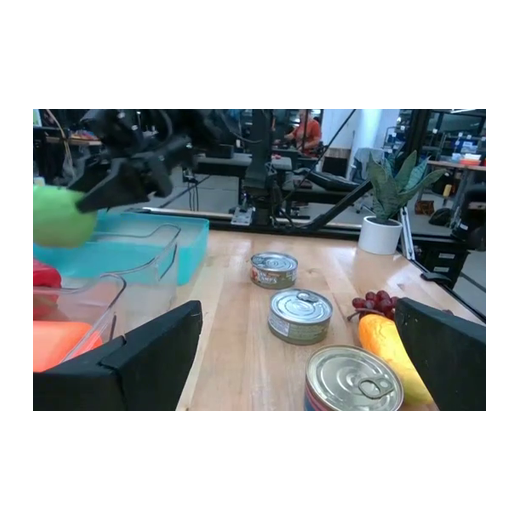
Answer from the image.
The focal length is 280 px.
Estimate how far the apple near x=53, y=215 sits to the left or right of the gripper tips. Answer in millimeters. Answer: Something like 257 millimeters left.
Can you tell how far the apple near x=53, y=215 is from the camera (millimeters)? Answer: It's about 305 millimeters away.
